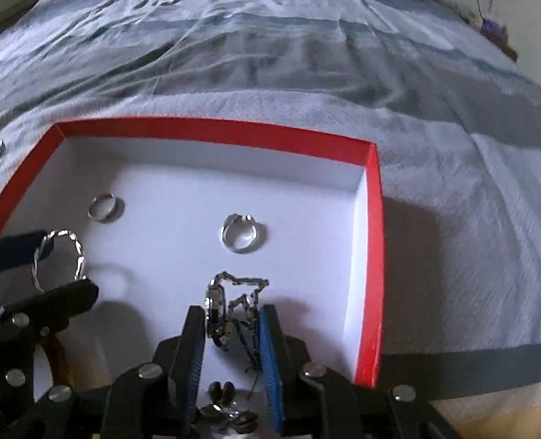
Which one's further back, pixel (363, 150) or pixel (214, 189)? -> pixel (214, 189)
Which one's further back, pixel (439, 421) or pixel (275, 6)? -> pixel (275, 6)
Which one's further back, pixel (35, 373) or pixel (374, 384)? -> pixel (35, 373)
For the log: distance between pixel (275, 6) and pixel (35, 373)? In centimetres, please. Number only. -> 57.3
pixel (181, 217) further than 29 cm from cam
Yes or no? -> No
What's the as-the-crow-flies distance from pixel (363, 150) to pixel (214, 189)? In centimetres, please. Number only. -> 8.4
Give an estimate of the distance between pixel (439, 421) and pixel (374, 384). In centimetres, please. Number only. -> 3.1
